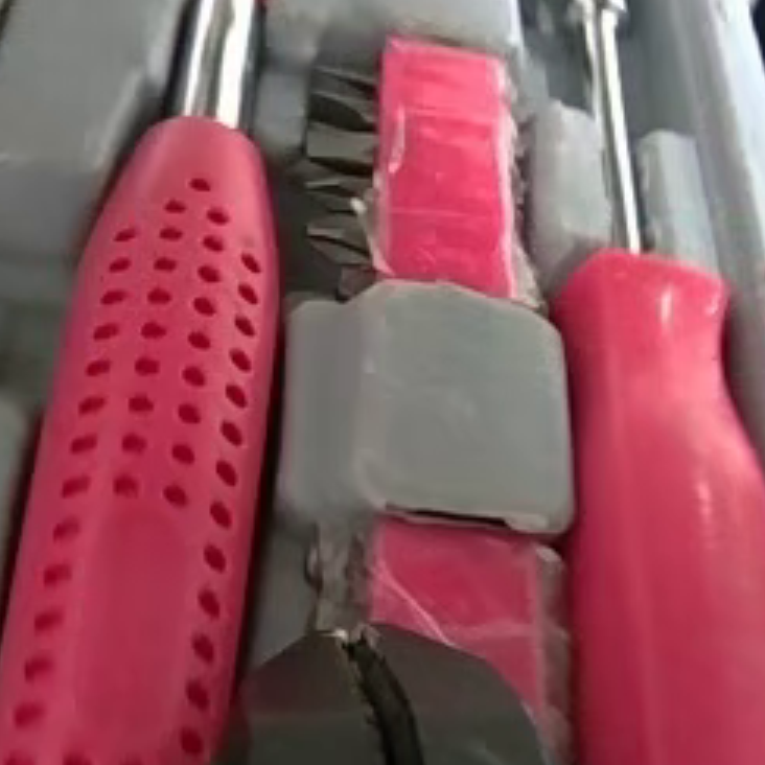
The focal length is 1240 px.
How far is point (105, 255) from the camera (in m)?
0.123
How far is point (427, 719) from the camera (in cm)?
7.5
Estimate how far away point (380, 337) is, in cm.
12.2
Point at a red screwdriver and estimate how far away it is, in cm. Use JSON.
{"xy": [114, 681], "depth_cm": 9.8}
